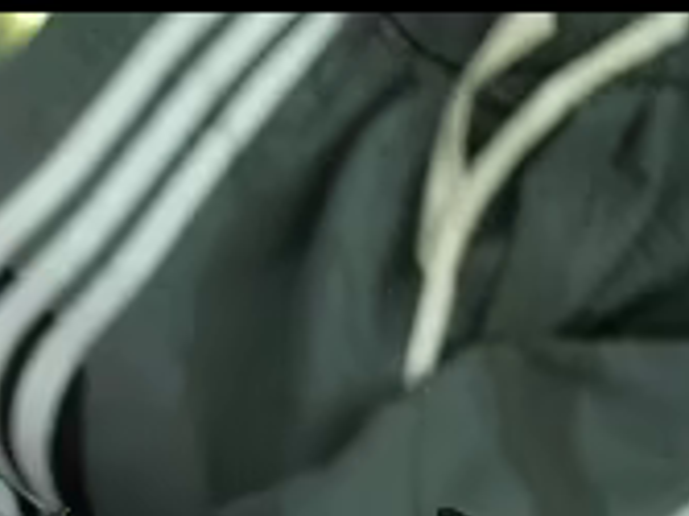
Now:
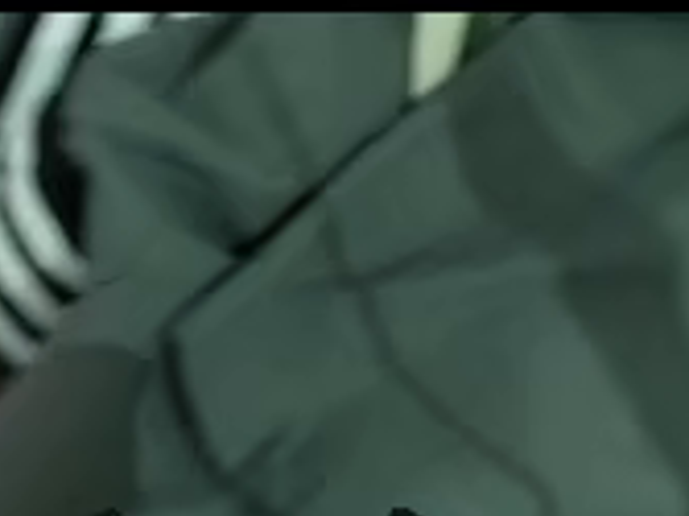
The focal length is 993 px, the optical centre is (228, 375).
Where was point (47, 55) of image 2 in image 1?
[168, 230]
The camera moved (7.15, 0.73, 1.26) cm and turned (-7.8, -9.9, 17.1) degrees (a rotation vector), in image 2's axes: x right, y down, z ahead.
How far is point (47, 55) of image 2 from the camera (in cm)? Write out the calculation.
Same point in image 1: (168, 230)
Lens distortion: small
Without the rotation = (168, 230) rotated by (7.8, 9.9, -17.1) degrees = (277, 89)
Parallax in x = 277 - 47 = 230 px
Pixels from centre = 277 - 228 = 49 px
Depth = (focal length · move right - pixels from centre · move ahead) / parallax = (993 · 7.15 - 49 · 1.26) / 230 = (7099.95 - 61.74) / 230 = 7038.21 / 230 = 30.6 cm
